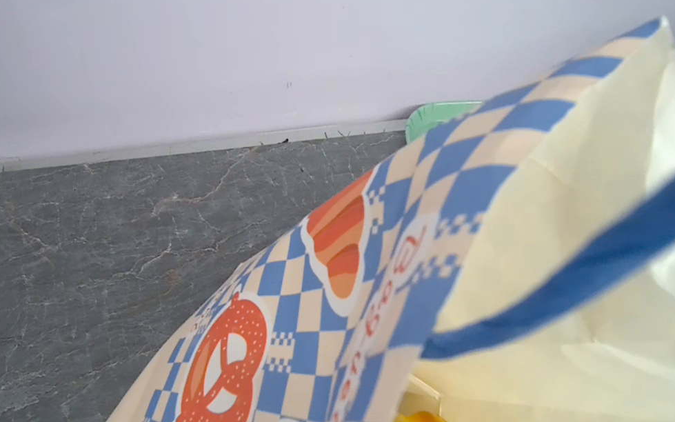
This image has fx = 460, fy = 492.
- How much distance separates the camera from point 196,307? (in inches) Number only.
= 16.3
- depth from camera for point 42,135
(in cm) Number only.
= 52.1
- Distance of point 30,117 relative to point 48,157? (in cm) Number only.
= 4.4
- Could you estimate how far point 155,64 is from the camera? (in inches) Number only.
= 19.3
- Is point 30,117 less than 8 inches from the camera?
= No
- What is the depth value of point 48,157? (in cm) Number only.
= 52.7
